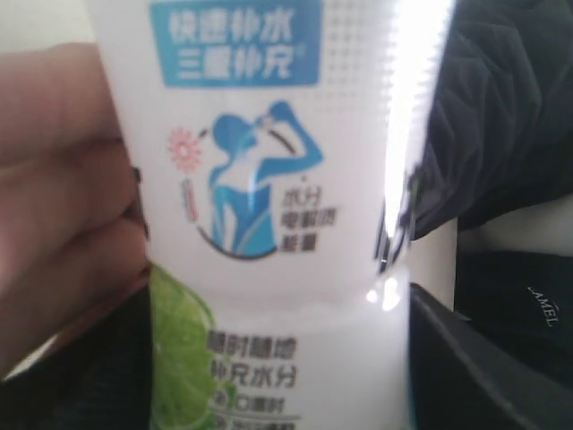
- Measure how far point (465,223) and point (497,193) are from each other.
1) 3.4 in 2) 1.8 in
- 1
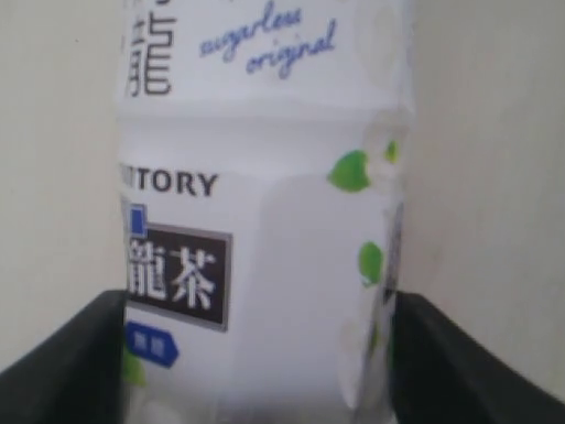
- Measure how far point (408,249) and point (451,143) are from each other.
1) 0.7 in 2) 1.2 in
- 2
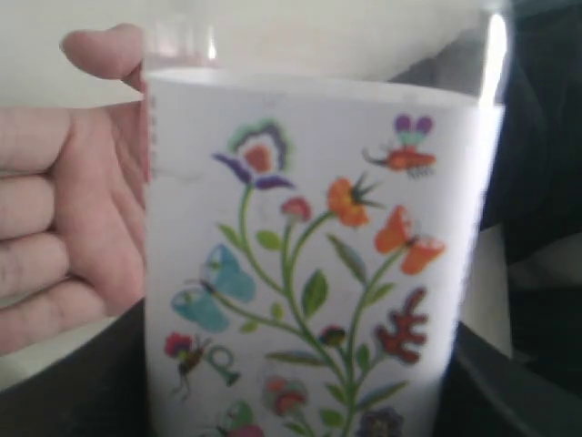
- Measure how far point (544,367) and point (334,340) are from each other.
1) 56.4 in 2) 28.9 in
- 2
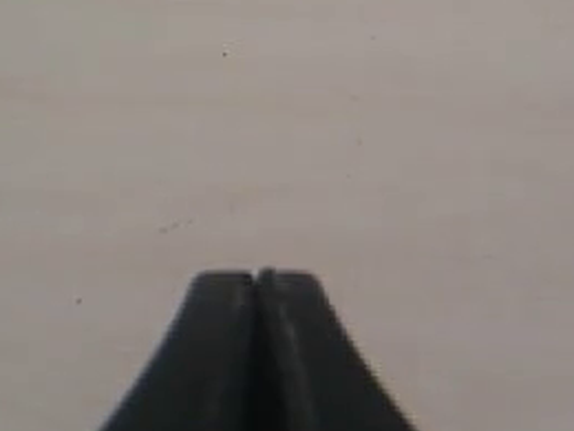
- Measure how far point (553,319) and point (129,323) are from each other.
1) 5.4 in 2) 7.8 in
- 1
